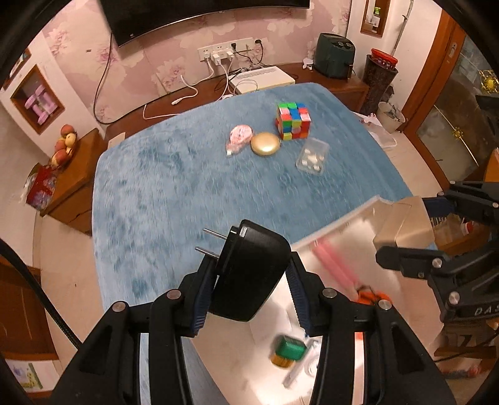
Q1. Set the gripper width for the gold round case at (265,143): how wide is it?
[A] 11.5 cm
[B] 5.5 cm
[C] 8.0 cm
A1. B

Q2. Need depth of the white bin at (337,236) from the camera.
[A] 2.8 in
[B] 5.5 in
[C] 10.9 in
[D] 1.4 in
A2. C

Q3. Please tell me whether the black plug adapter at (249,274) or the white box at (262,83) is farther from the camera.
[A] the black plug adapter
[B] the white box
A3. B

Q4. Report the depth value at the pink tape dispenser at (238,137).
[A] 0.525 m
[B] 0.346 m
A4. B

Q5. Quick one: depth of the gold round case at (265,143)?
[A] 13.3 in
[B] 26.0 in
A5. A

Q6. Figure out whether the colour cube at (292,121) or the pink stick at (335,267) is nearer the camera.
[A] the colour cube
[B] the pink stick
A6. B

